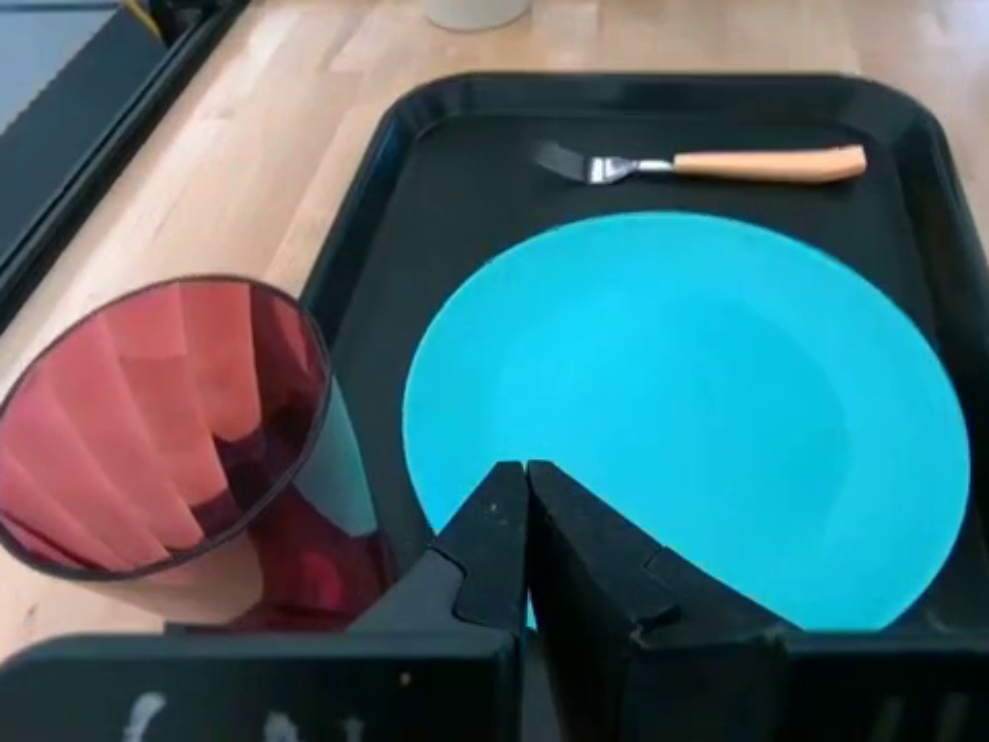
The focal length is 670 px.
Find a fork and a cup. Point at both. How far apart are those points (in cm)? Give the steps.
Fork: pixel (837, 163), depth ~ 40.2 cm
Cup: pixel (174, 483), depth ~ 22.4 cm
Offset in the image plane ~ 36.4 cm
Depth offset = 40.2 - 22.4 = 17.8 cm
Total distance = sqrt(offset in the image plane**2 + depth offset**2) = sqrt(36.4**2 + 17.8**2) = 40.5 cm
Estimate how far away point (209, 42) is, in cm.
60.1
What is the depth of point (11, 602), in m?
0.311
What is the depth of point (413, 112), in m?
0.487
